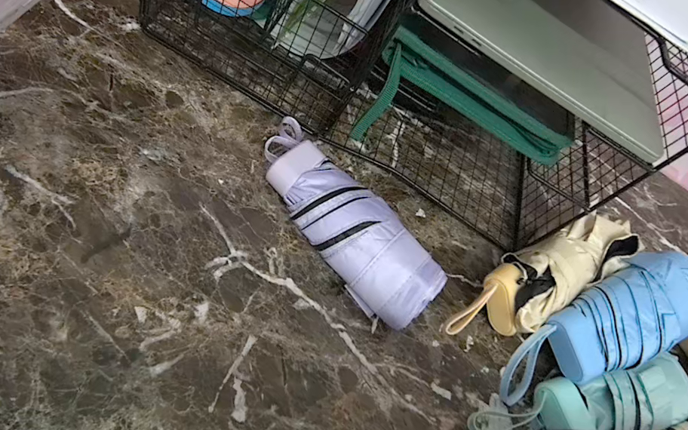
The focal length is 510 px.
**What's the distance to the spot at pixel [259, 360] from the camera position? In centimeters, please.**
Its depth is about 34.8 cm.

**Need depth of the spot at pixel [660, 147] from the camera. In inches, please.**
It's about 15.1 in away.

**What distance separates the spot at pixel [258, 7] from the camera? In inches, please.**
18.6 in from the camera.

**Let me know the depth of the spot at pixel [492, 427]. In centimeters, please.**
Depth: 40.4 cm.

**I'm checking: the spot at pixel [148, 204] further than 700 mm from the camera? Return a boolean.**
False

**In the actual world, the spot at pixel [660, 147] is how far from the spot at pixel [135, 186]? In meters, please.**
Just about 0.386 m.

